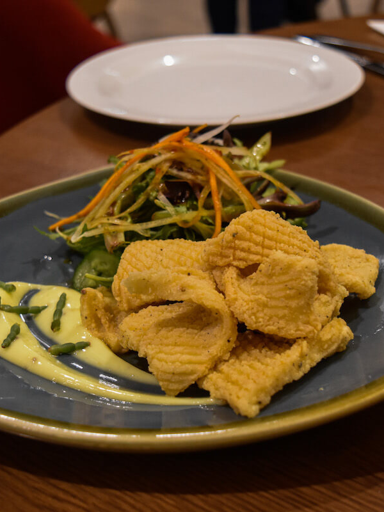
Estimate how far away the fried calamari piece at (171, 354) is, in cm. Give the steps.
Endpoints: (153, 374), (228, 311)
Real size: about 4.9 cm
Size in pixels = sqrt((228 - 153)^2 + (374 - 311)^2) = 98 px
Focal length: about 900 px
Depth = focal length * real size / size in pixels = 900 * 4.9 / 98 = 45.0 cm
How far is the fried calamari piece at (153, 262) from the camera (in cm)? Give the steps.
Endpoints: (117, 269), (203, 268)
Real size: about 5.1 cm
Size in pixels = sqrt((203 - 117)^2 + (269 - 268)^2) = 86 px
Depth = focal length * real size / size in pixels = 900 * 5.1 / 86 = 53.4 cm
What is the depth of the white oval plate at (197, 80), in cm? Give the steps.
Endpoints: (66, 80), (363, 80)
Real size: about 25.2 cm
Size in pixels = 363 - 66 = 297 px
Depth = focal length * real size / size in pixels = 900 * 25.2 / 297 = 76.4 cm
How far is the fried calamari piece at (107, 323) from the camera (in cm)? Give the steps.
Endpoints: (107, 288), (107, 346)
Real size: about 3.4 cm
Size in pixels = 346 - 288 = 58 px
Depth = focal length * real size / size in pixels = 900 * 3.4 / 58 = 52.8 cm
